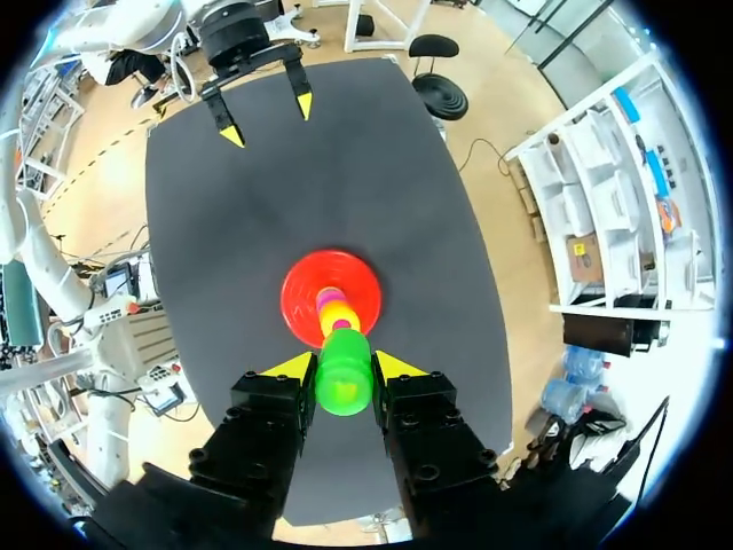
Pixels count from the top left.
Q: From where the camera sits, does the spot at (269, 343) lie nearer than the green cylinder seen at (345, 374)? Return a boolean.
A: False
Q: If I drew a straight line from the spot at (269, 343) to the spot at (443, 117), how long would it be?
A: approx 113.6 centimetres
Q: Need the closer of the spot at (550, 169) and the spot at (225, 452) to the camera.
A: The spot at (225, 452) sits closer.
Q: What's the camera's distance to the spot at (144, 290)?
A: 77.7 centimetres, roughly.
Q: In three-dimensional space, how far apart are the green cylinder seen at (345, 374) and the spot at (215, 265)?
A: That's roughly 40.1 centimetres.
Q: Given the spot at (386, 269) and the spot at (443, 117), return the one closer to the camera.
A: It looks like the spot at (386, 269) is nearer.
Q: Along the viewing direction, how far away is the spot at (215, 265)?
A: Close to 40.1 centimetres.
